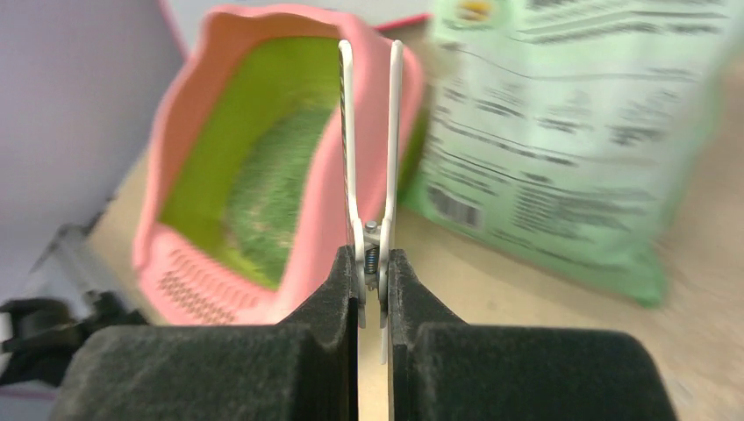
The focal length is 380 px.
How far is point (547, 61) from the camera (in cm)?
26.2
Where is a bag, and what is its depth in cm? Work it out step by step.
Pixel: (577, 104)
Opposite edges: (439, 78), (697, 154)
Size in pixels = √((697 − 439)² + (154 − 78)²) = 269 px
True size ≈ 18.0 cm
Distance from the camera = focal length × true size / size in pixels = 380 × 18.0 / 269 = 25.4 cm
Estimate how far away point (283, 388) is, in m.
0.031
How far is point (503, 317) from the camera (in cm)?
35.3
